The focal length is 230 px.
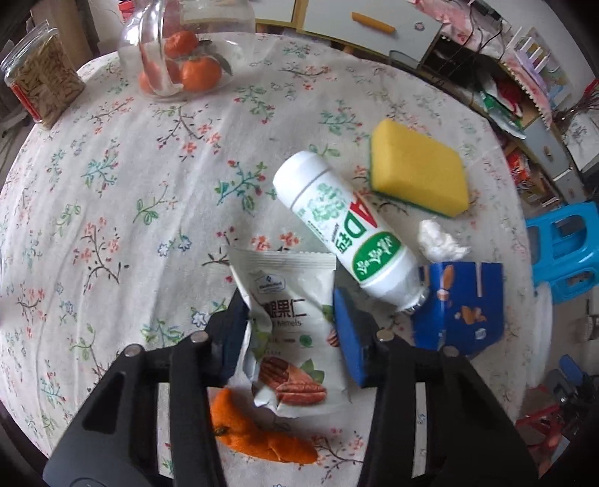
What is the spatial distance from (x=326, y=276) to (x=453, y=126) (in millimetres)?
273

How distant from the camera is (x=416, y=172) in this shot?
5.63 inches

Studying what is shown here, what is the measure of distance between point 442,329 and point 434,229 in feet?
0.240

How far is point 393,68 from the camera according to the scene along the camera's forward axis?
0.769 ft

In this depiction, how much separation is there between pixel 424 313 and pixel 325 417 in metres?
0.096

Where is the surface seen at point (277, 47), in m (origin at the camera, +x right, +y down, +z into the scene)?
(-0.015, -0.221, 0.205)

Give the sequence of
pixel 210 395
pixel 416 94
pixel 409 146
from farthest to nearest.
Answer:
1. pixel 416 94
2. pixel 409 146
3. pixel 210 395

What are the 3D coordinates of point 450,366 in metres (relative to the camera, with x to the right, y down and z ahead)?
(0.057, 0.046, 0.057)

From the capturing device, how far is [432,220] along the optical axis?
153 millimetres

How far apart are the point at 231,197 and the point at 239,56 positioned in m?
0.178

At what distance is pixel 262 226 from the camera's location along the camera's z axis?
5.64 inches

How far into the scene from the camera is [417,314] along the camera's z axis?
13.9 cm

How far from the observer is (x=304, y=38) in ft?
1.676

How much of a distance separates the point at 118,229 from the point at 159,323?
0.230 ft

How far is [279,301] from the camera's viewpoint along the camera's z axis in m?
0.114

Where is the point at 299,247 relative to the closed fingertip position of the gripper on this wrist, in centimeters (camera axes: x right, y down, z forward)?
(0.6, -2.7, 1.3)

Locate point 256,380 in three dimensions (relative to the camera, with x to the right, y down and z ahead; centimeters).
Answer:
(-1.7, 7.1, 9.6)

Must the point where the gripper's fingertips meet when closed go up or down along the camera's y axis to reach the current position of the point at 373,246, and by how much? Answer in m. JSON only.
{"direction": "up", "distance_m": 0.029}

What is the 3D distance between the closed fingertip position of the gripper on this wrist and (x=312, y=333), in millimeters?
29

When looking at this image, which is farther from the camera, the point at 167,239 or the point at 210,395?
the point at 167,239

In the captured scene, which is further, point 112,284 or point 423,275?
point 423,275

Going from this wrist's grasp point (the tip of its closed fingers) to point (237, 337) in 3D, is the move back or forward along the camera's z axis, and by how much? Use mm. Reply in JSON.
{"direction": "back", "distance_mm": 42}

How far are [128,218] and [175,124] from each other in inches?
3.34

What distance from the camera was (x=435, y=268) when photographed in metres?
0.135

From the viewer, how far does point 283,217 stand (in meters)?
0.147

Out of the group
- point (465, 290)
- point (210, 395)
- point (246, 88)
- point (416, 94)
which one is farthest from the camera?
point (416, 94)
